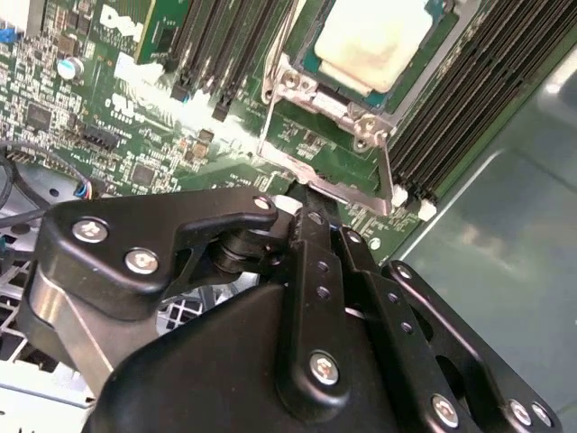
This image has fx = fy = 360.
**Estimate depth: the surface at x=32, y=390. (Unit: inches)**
7.1 inches

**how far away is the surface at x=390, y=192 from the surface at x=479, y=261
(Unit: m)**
0.055 meters

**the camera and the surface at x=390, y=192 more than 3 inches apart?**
Yes

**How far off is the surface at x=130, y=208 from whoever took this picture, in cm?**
8.1 centimeters

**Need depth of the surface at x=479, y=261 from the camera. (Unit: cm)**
17.7 centimeters

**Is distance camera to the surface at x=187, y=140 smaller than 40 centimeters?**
Yes

